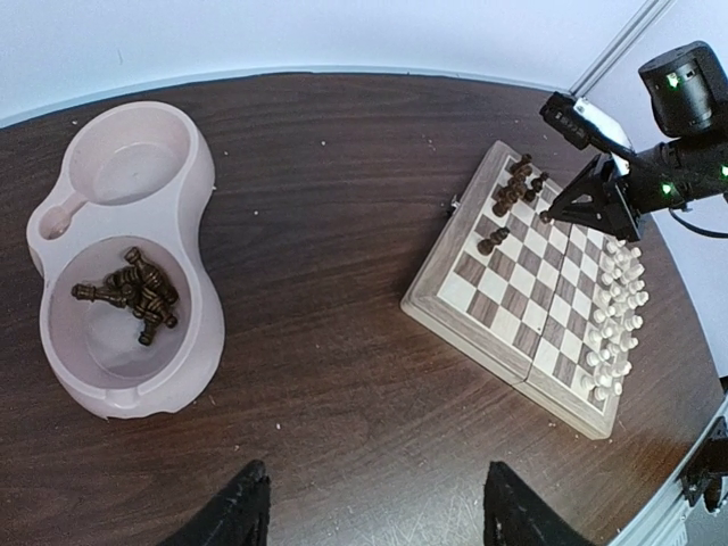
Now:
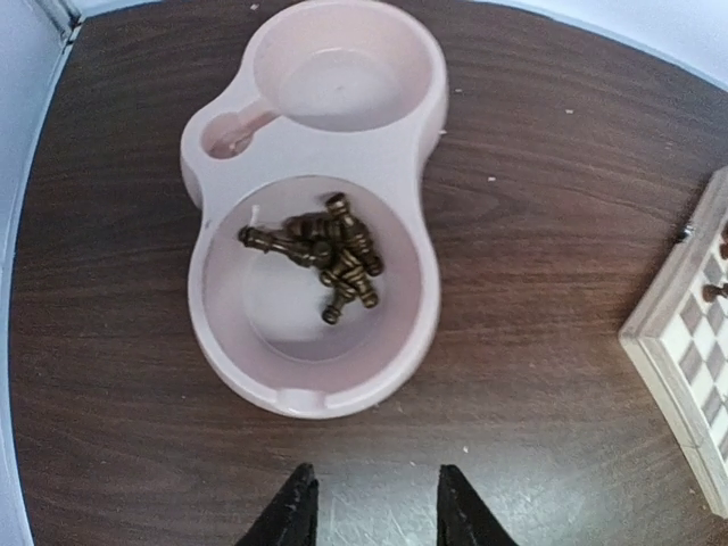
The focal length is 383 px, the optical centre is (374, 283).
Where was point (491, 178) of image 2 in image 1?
[256, 212]
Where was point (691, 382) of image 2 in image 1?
[488, 325]
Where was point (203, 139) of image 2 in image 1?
[40, 229]
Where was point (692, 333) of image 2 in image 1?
[475, 284]
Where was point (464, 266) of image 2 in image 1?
[241, 282]
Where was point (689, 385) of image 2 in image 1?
[488, 327]
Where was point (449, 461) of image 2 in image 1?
[267, 439]
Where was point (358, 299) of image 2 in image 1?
[162, 322]
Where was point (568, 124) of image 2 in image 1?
[323, 153]
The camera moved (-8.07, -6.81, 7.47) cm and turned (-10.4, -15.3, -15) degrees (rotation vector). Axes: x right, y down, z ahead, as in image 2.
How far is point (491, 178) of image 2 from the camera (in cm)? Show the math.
In image 1: (256, 212)
Lens distortion: too large to triangulate
Depth ≈ 27.9 cm
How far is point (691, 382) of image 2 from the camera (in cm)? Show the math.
In image 1: (488, 325)
Lens distortion: too large to triangulate
Depth ≈ 24.8 cm
